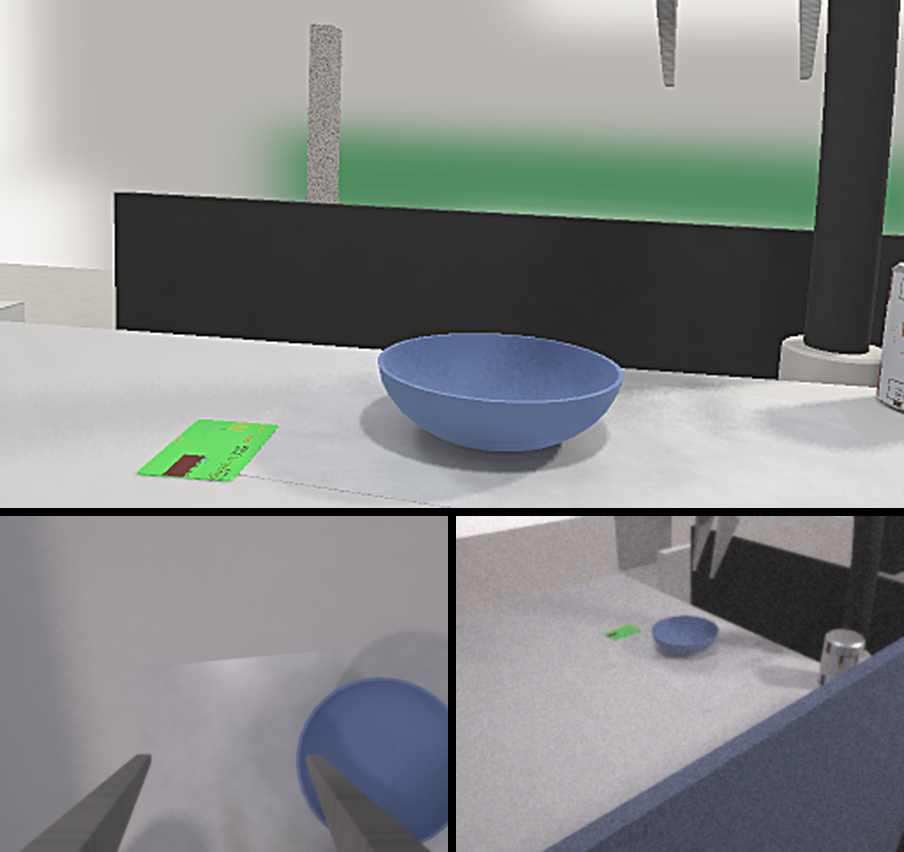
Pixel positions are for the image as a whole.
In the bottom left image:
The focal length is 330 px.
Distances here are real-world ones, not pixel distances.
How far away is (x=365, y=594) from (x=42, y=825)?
1.442 feet

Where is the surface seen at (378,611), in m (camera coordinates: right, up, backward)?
(0.169, 0.079, -0.349)

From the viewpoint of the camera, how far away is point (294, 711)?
13.82 inches

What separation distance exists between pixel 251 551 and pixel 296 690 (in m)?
0.164

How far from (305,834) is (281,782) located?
0.193 feet

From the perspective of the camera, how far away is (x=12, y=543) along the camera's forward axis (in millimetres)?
393

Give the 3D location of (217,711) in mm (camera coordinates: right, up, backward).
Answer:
(-6, -30, -359)

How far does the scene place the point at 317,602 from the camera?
0.356m

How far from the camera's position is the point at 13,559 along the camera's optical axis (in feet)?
1.287

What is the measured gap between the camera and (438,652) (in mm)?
340

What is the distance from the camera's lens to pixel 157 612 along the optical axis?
1.221 ft

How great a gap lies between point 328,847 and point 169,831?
0.170 meters

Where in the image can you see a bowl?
[391,752]

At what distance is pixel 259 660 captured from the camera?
358mm

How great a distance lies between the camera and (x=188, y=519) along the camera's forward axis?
375 mm
